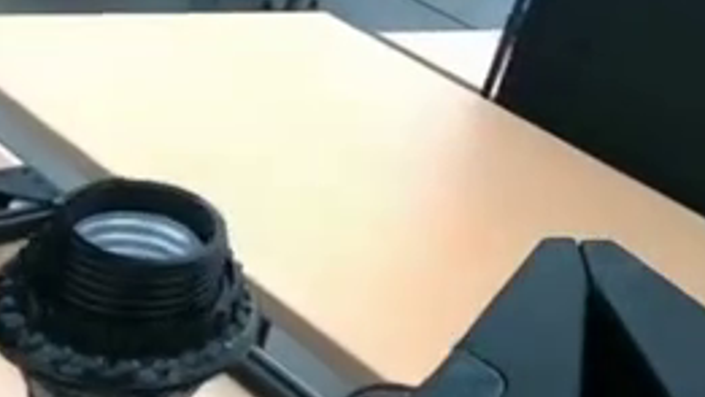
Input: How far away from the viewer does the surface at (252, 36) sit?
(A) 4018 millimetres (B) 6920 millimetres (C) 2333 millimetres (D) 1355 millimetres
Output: D
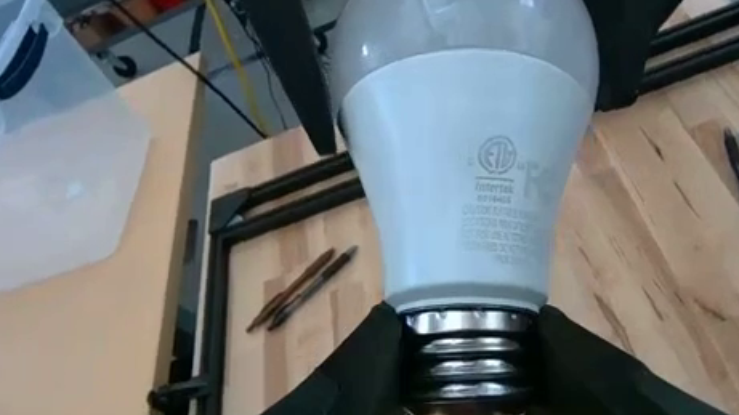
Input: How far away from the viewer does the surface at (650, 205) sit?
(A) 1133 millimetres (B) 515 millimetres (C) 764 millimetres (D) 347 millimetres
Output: B
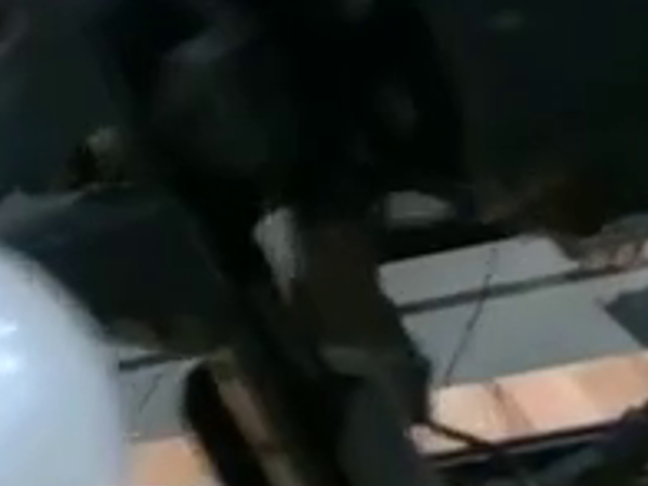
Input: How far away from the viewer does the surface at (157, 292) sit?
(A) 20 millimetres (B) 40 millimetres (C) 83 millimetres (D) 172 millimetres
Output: D
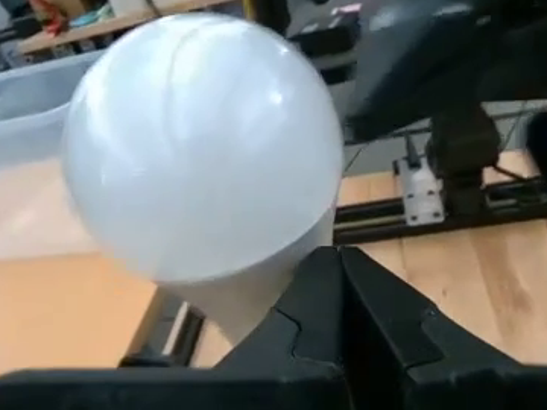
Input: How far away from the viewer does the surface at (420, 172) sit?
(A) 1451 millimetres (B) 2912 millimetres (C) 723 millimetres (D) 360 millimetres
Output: C
